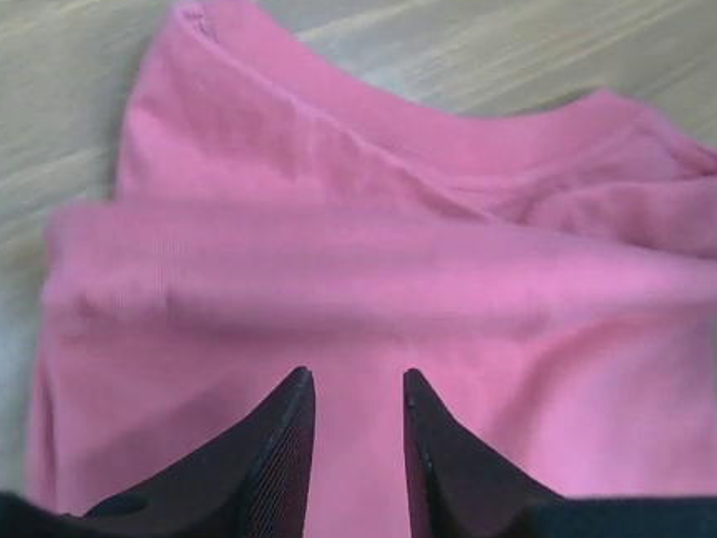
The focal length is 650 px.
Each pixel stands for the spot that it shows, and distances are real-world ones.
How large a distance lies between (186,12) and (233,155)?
0.041 meters

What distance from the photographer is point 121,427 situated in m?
0.180

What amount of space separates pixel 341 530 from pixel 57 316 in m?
0.108

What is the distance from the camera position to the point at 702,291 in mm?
243

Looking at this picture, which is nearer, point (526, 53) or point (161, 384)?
point (161, 384)

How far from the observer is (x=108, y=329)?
0.178 m

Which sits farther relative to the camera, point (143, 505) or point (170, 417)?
point (170, 417)

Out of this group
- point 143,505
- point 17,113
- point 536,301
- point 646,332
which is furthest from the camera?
point 646,332

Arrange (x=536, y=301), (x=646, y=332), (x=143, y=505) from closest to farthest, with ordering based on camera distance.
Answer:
(x=143, y=505) < (x=536, y=301) < (x=646, y=332)

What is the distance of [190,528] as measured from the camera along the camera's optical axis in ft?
0.197

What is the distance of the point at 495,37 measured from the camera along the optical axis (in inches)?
9.79

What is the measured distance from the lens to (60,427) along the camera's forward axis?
0.173m

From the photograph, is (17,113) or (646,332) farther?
(646,332)

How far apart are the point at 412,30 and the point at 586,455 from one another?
0.167 metres

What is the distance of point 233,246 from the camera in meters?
0.186

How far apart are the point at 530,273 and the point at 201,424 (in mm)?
114

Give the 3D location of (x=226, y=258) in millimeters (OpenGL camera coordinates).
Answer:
(-37, 3, -184)

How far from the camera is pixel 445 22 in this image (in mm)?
240

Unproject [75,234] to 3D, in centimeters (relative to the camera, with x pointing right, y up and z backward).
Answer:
(-7.3, 0.9, -17.1)

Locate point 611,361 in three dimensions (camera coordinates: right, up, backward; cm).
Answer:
(9.6, -3.5, -24.1)

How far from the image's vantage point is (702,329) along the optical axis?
0.880ft

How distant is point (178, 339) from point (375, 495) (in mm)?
83

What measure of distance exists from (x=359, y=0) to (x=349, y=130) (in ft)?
0.168
